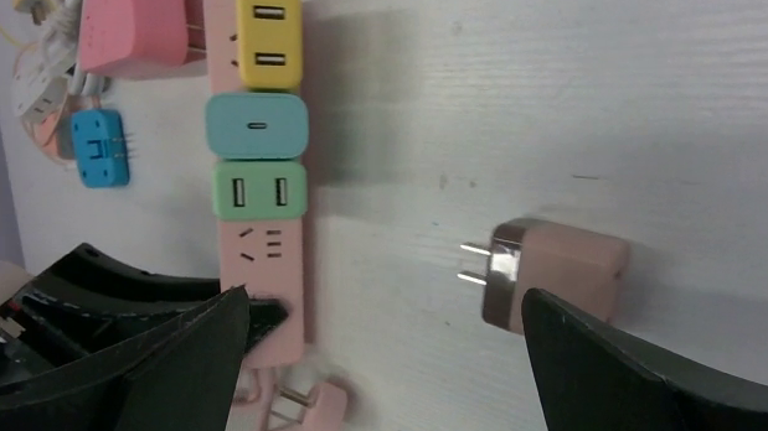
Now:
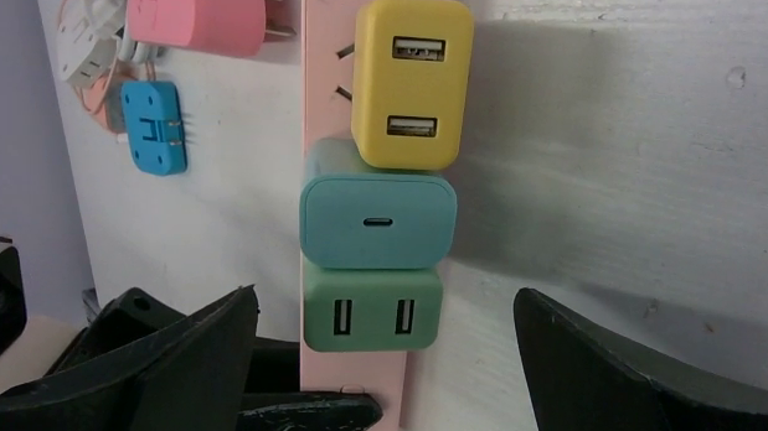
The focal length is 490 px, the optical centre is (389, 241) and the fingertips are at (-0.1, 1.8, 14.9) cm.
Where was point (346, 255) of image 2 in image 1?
[238, 149]
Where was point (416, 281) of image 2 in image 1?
[286, 165]
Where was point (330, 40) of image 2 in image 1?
[225, 30]
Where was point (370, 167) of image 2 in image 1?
[248, 89]
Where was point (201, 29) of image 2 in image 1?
[139, 43]
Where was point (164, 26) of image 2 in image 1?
[110, 50]
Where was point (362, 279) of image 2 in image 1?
[250, 164]
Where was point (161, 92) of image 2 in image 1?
[107, 116]
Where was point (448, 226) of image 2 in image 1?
[304, 126]
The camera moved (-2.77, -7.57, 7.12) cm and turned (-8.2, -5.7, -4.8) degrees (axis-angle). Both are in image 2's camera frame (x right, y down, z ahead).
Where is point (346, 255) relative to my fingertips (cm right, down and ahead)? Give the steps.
In image 1: (238, 149)
Lens distortion: small
Corrected for the turn = (238, 149) rotated by (8.2, 5.7, 4.8) degrees = (296, 67)
Disparity in y = 67 - 255 = -188 px
Pixels from centre = 67 - 241 = -174 px
Depth = (focal length * move down - pixels from centre * move ahead) / disparity = (490 * (-7.57) - (-174) * 7.12) / (-188) = (-3709.3 - (-1238.88)) / (-188) = -2470.42 / (-188) = 13.1 cm
Right of the camera = (x - centre x) * depth / focal length = (346 - 389) * 13.1 / 490 = -1.1 cm
Down from the camera = (y - centre y) * depth / focal length = (255 - 241) * 13.1 / 490 = 0.4 cm
From the fingertips = (right, down, depth) - fingertips = (-1.1, 0.4, 13.1) - (-0.1, 1.8, 14.9) = (-1.0, -1.4, -1.8) cm
Between the fingers? no
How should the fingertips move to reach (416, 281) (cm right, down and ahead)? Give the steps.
In image 1: (286, 165)
Lens distortion: small
Corrected for the turn = (286, 165) rotated by (8.2, 5.7, 4.8) degrees = (343, 86)
Disparity in y = 86 - 281 = -195 px
Pixels from centre = 86 - 241 = -155 px
Depth = (focal length * move down - pixels from centre * move ahead) / disparity = (490 * (-7.57) - (-155) * 7.12) / (-195) = (-3709.3 - (-1103.6)) / (-195) = -2605.7 / (-195) = 13.4 cm
Right of the camera = (x - centre x) * depth / focal length = (416 - 389) * 13.4 / 490 = 0.7 cm
Down from the camera = (y - centre y) * depth / focal length = (281 - 241) * 13.4 / 490 = 1.1 cm
From the fingertips = (right, down, depth) - fingertips = (0.7, 1.1, 13.4) - (-0.1, 1.8, 14.9) = (0.8, -0.7, -1.5) cm
Between the fingers? maybe
